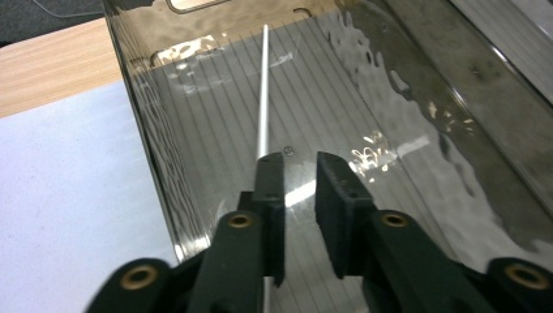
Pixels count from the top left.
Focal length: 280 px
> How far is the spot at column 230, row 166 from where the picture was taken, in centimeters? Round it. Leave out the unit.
20
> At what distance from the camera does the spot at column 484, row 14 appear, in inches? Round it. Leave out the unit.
10
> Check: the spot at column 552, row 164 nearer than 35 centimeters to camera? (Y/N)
Y
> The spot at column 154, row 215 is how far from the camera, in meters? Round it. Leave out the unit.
0.19
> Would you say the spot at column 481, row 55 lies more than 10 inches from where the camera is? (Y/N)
N
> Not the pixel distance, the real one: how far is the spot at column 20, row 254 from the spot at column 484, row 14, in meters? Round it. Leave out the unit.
0.42
